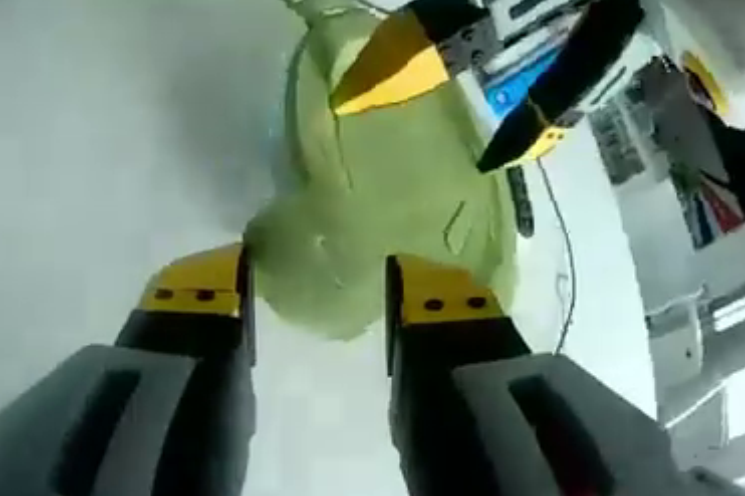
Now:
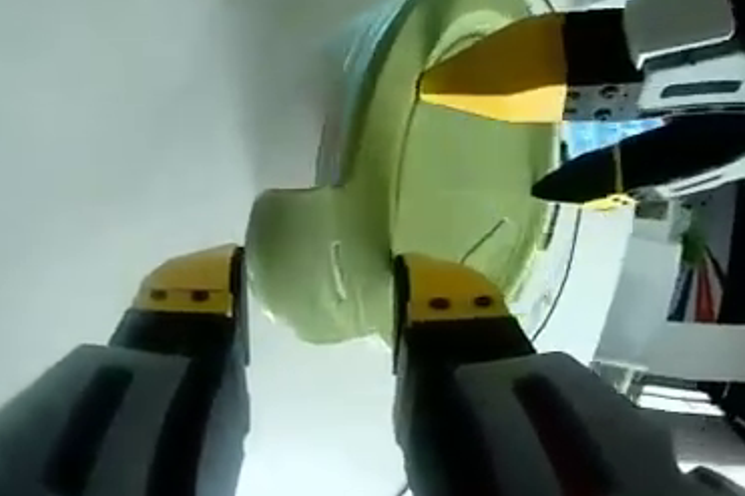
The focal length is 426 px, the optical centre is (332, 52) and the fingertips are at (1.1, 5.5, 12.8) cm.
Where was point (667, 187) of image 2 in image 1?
[585, 102]
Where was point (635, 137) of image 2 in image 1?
[538, 79]
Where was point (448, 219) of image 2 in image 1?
[418, 217]
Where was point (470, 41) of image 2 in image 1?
[354, 58]
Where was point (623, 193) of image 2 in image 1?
[552, 126]
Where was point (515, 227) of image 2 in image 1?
[480, 208]
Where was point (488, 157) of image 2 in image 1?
[426, 151]
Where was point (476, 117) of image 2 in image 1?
[383, 109]
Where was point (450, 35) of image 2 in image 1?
[340, 63]
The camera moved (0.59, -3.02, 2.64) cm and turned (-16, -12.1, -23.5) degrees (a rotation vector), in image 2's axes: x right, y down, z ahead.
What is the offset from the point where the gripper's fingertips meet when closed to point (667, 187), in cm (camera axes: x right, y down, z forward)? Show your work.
In image 1: (585, 102)
Lens distortion: too large to triangulate
Depth ~ 13.6 cm
Right of the camera ~ 14.6 cm
Down from the camera ~ 5.9 cm
From the fingertips = (right, down, depth) - fingertips = (14.6, 5.9, 13.6) - (1.1, 5.5, 12.8) = (13.5, 0.4, 0.8) cm
Would the fingertips close on that exact spot? no
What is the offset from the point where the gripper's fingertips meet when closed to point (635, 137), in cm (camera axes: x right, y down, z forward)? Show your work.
In image 1: (538, 79)
Lens distortion: too large to triangulate
Depth ~ 15.6 cm
Right of the camera ~ 13.9 cm
Down from the camera ~ 3.9 cm
From the fingertips = (right, down, depth) - fingertips = (13.9, 3.9, 15.6) - (1.1, 5.5, 12.8) = (12.8, -1.6, 2.8) cm
Would the fingertips close on that exact spot? no
